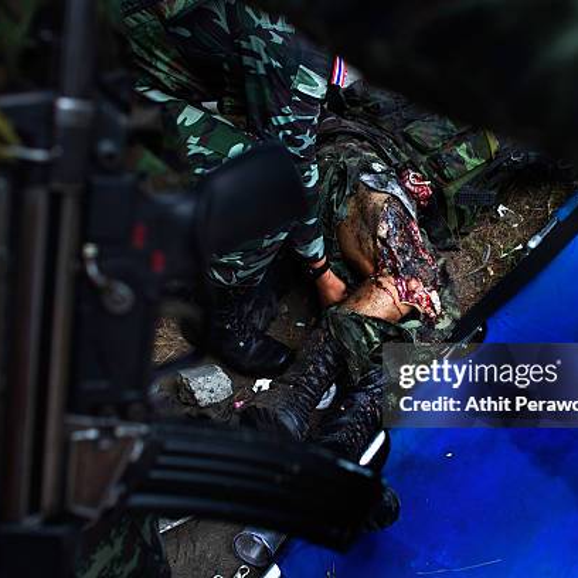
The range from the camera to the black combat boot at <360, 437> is 2.41 meters.
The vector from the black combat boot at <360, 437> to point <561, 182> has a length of 0.96 meters.
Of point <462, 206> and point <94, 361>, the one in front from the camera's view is point <94, 361>.
